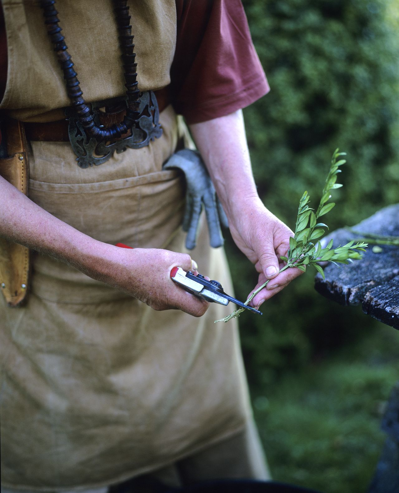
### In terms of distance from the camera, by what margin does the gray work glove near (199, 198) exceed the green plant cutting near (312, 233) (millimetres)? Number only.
145

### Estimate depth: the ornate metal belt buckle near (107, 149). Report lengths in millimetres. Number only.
779

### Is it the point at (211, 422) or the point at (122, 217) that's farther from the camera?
point at (211, 422)

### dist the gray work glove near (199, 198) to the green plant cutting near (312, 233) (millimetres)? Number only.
198

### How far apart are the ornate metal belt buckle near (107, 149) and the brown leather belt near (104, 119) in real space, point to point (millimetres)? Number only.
36

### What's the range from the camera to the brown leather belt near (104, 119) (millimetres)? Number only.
766

